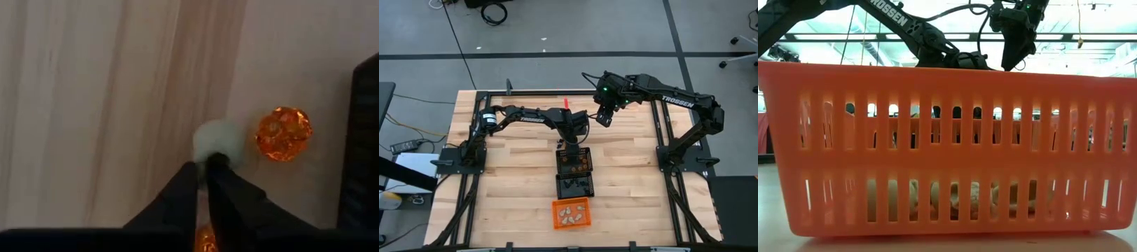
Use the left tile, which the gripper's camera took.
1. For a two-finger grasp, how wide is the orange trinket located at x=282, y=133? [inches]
approx. 0.8 in
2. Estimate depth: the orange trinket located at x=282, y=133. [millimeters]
approx. 105 mm
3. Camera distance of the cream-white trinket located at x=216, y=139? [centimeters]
approx. 10.9 cm
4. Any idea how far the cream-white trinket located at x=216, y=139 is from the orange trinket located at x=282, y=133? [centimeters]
approx. 2.6 cm
